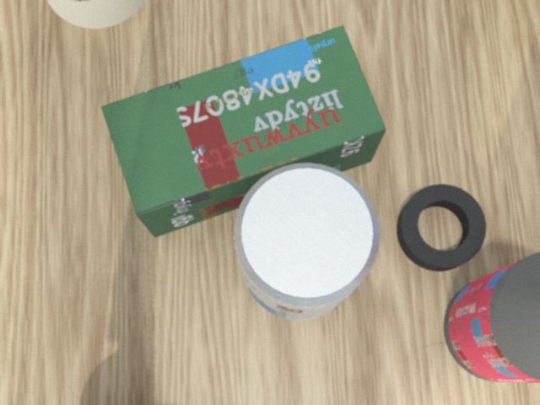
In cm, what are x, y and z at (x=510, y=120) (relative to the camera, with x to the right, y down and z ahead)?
(16.2, -5.5, 51.2)

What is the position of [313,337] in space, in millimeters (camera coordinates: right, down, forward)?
(27, 85, 481)

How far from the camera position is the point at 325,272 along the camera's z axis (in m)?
0.379

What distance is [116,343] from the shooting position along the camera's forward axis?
0.480 metres

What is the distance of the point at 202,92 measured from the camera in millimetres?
443

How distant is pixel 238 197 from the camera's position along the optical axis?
468mm

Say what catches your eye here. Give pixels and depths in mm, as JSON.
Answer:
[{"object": "box", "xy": [242, 128], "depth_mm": 438}]

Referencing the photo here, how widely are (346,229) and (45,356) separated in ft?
0.717

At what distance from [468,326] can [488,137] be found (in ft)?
0.485

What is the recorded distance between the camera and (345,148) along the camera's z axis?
0.446m

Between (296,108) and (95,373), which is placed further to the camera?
(95,373)

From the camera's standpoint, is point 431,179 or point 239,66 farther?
point 431,179

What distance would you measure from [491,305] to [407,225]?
0.108 meters

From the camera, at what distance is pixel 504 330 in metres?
0.361

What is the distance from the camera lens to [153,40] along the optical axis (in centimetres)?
52.5

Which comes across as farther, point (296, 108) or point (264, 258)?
point (296, 108)

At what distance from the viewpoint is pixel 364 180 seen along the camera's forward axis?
50.3 cm

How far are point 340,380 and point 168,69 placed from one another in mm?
236
